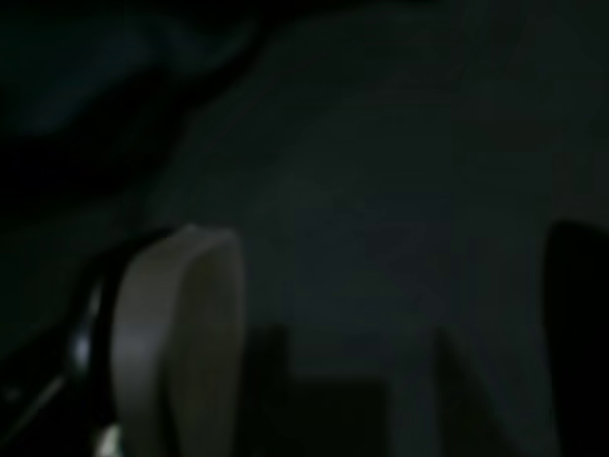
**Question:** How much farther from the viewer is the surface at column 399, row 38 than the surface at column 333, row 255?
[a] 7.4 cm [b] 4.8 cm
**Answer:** b

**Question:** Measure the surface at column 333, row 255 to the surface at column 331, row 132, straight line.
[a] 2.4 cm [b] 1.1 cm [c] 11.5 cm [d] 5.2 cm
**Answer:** d

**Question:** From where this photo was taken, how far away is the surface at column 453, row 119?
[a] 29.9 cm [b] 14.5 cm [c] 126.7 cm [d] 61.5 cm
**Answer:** a

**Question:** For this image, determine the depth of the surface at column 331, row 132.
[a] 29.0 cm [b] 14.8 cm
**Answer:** a

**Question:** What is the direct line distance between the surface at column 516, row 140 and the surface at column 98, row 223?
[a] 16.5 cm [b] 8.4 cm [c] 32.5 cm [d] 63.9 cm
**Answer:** a

